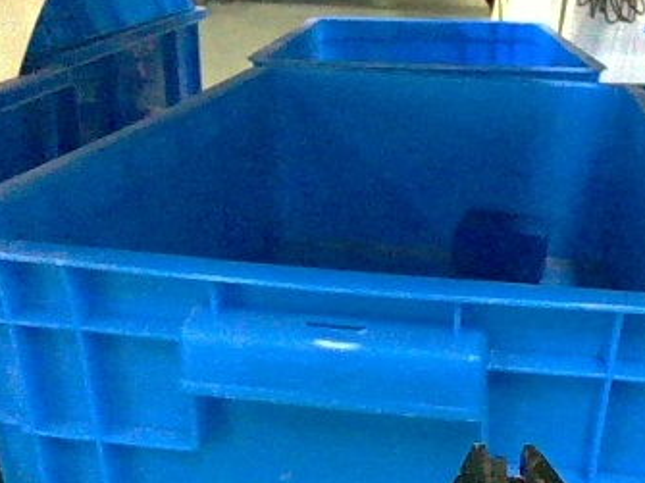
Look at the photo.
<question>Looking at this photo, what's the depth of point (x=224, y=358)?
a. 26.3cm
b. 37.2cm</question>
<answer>a.</answer>
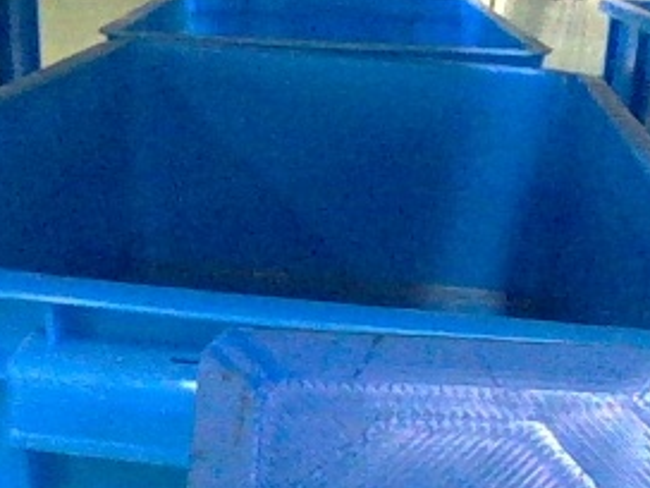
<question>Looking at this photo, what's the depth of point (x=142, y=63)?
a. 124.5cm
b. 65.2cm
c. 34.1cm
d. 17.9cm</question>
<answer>b.</answer>
